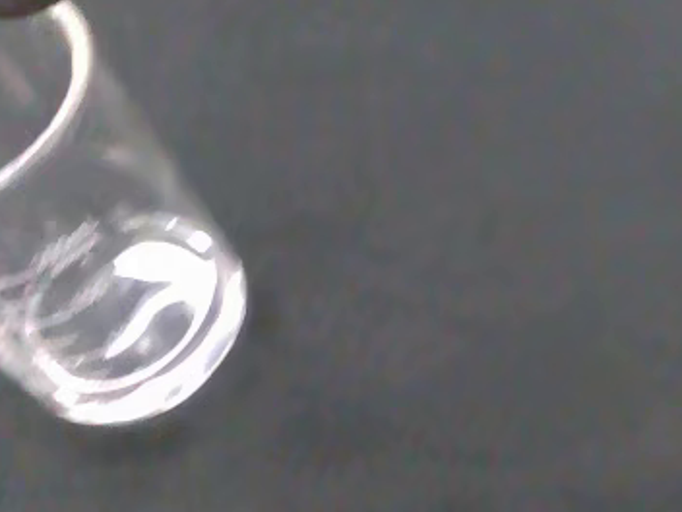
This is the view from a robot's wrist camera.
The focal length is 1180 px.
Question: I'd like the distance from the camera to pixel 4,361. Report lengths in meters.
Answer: Close to 0.29 meters.

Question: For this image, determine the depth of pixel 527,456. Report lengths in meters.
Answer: The camera is 0.28 meters from pixel 527,456.

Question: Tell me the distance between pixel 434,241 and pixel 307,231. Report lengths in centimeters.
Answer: Roughly 4 centimeters in a straight line.

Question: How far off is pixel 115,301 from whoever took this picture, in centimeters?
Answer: Roughly 28 centimeters from the viewpoint.

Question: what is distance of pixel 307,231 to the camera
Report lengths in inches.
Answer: Pixel 307,231 sits about 13 inches away.

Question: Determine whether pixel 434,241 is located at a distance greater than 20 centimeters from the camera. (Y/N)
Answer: Y

